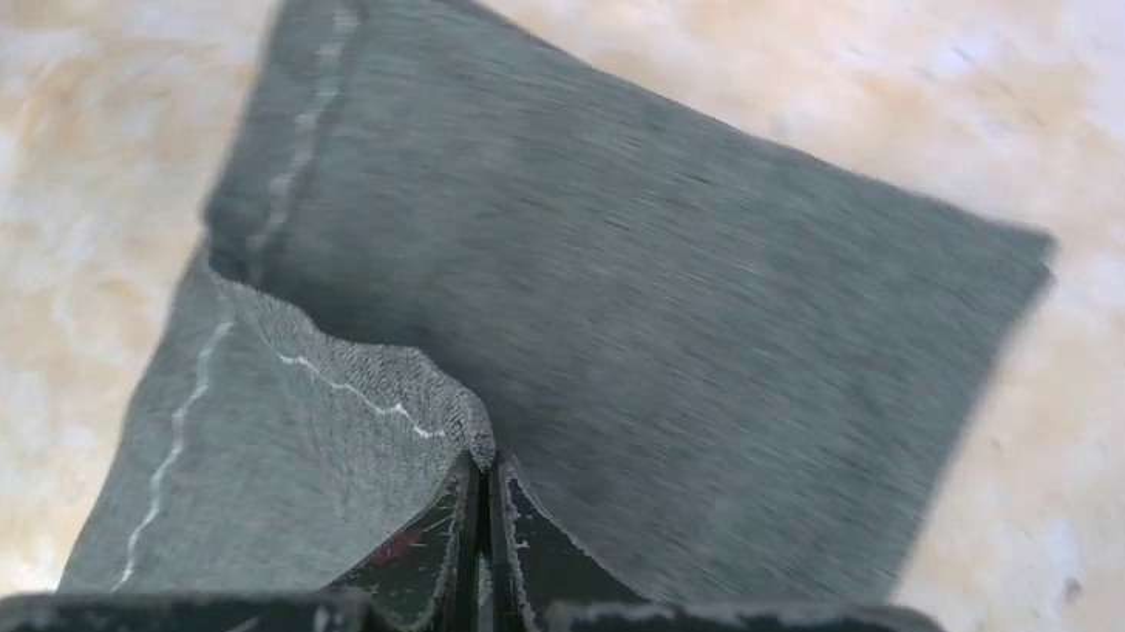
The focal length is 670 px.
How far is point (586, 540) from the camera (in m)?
0.202
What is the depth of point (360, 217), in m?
0.222
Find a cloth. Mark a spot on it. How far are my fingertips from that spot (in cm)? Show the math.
Where the fingertips would meet: pixel (488, 467), depth ≈ 14.9 cm
Cloth: pixel (716, 317), depth ≈ 19.8 cm
Ahead = object depth - fingertip depth = 19.8 - 14.9 = 4.9 cm
Right of the fingertips ≈ 6.6 cm
Down from the fingertips ≈ -3.8 cm
Total distance = √(ahead² + right² + down²) = √(4.9² + 6.6² + (-3.8)²) = 9.1 cm
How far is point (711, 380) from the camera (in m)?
0.198
